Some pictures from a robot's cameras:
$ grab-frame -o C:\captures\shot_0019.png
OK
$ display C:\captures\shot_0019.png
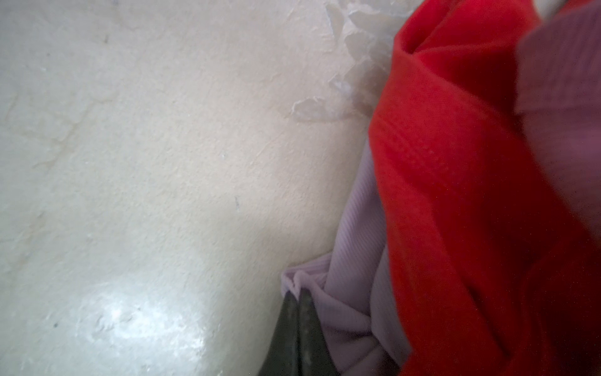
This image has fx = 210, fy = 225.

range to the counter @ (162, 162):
0.105 metres
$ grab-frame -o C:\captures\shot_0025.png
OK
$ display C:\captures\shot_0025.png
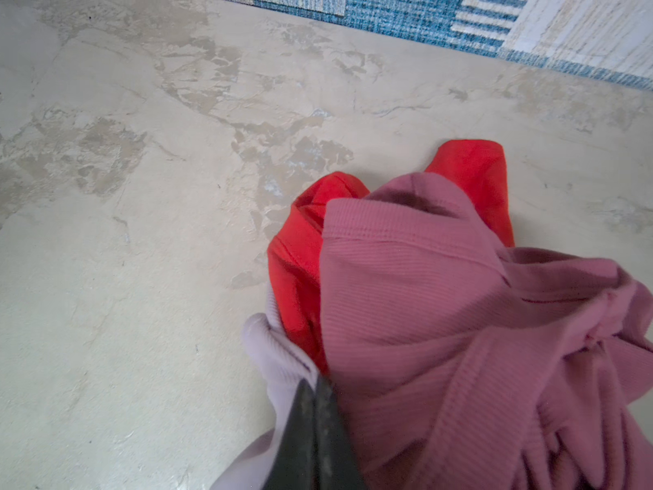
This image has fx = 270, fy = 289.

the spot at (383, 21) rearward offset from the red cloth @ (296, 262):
0.193 metres
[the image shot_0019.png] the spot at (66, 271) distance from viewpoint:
0.095 metres
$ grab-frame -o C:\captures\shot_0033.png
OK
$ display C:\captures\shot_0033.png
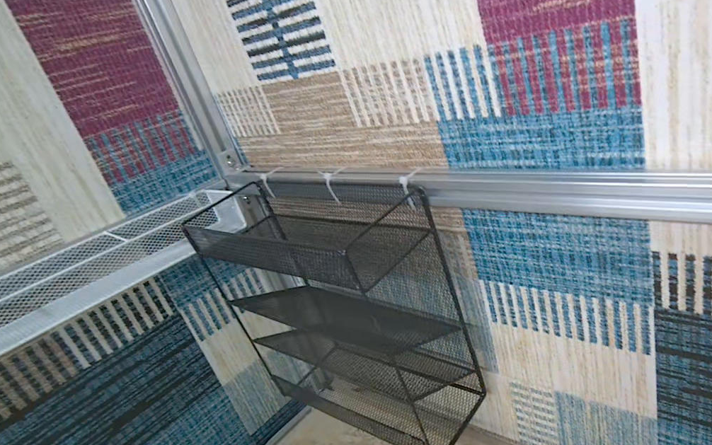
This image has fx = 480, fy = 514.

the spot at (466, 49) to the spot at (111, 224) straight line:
0.544 metres
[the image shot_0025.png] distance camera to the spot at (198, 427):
0.199 metres
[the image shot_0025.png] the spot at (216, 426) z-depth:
0.200 metres
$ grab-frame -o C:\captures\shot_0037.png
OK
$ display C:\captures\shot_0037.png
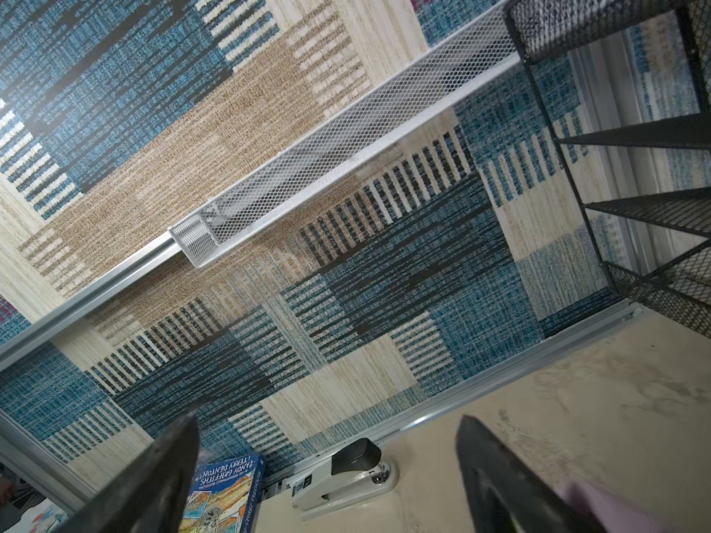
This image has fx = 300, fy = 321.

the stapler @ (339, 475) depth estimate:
0.394 metres
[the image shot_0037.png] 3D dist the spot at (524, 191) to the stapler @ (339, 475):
0.431 metres
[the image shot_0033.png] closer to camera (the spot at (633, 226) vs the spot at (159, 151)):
the spot at (633, 226)
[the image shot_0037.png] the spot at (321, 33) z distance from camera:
0.341 metres
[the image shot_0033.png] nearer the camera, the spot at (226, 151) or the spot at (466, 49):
the spot at (466, 49)
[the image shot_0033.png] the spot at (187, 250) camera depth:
0.723 metres
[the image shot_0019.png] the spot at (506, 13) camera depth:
0.074 metres
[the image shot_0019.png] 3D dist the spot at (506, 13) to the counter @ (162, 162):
0.150 metres
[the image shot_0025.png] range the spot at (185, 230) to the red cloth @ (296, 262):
0.134 metres
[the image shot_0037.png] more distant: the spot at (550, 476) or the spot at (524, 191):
the spot at (524, 191)
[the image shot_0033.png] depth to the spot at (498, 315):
0.575 metres
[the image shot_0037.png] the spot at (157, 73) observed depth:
0.333 metres
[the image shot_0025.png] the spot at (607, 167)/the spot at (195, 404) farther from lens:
the spot at (607, 167)
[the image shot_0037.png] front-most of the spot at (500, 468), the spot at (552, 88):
the spot at (500, 468)
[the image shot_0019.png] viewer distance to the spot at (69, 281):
0.094 metres
